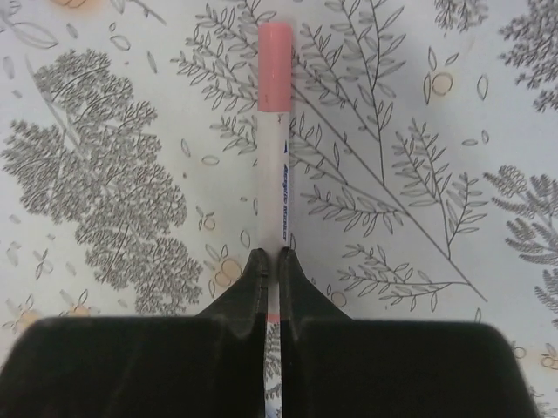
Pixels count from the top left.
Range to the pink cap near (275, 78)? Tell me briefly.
I'd estimate 125 mm.

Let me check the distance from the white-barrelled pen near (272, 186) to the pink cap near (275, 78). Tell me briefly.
About 41 mm.

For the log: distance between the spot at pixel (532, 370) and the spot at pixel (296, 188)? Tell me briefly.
It comes to 136 mm.

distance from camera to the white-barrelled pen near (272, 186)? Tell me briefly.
About 139 mm.

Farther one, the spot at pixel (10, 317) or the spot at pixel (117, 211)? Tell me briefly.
the spot at pixel (10, 317)

